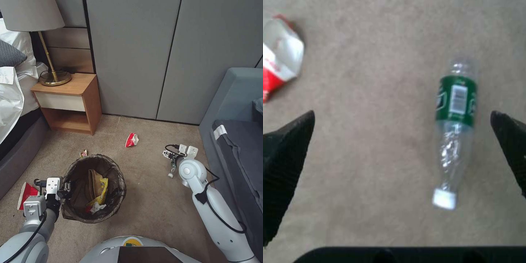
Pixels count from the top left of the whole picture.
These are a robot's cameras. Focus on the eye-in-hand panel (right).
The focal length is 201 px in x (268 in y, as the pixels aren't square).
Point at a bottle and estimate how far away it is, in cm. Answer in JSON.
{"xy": [453, 132], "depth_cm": 28.9}
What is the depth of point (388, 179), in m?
0.354
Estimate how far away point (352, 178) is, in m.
0.368
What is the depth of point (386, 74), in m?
0.419
